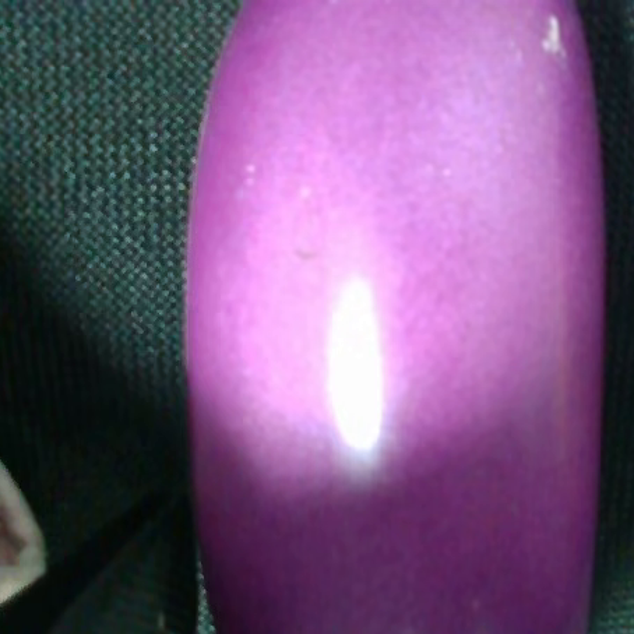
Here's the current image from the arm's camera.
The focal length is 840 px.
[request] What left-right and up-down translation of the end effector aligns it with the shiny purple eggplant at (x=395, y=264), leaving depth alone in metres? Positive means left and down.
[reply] 0.007, -0.049
